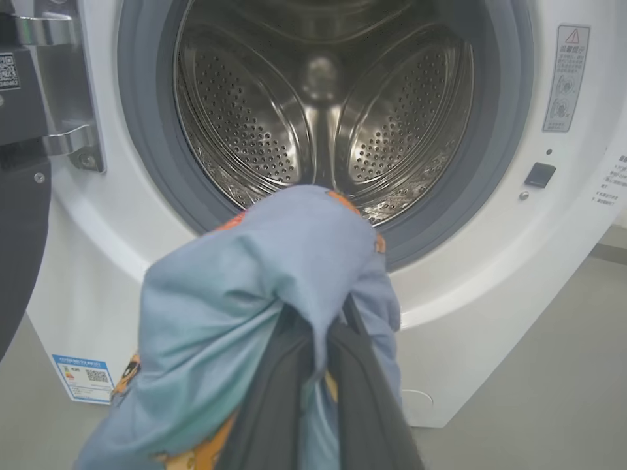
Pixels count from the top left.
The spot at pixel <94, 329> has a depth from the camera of 14.3 inches.
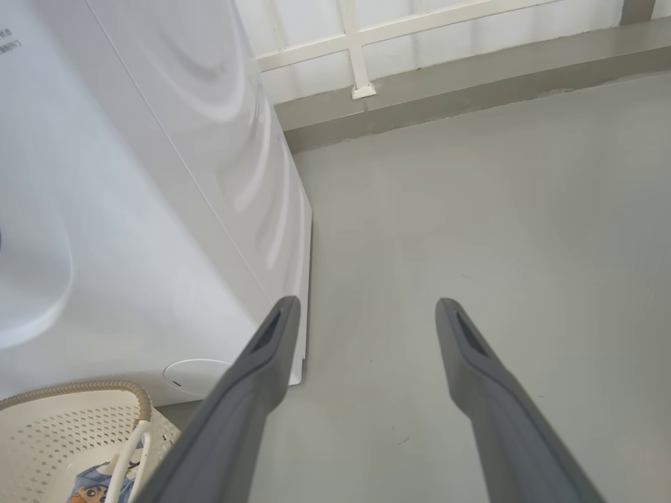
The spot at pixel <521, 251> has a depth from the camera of 21.6 inches.
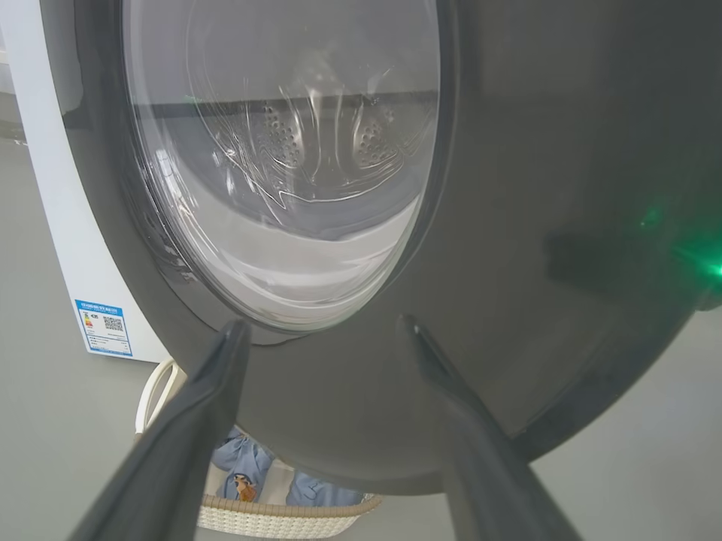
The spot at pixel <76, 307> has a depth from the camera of 19.2 inches.
